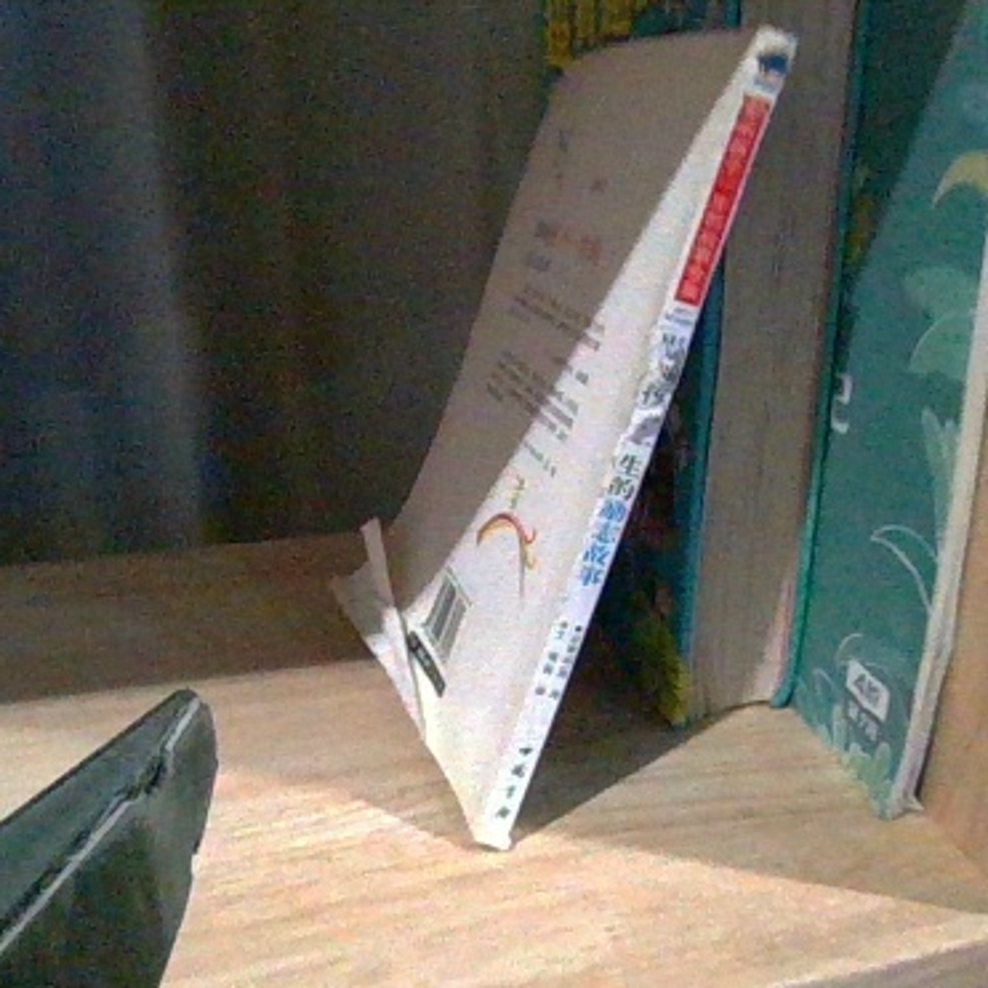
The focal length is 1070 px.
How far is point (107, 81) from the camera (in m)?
0.47
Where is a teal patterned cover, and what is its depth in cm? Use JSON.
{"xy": [920, 395], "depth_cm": 25.9}
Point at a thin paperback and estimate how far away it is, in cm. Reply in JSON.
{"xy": [592, 451], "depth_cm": 25.5}
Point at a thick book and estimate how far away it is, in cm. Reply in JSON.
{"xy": [781, 318], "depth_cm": 28.8}
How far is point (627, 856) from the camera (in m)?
0.27
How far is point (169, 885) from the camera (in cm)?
9.1
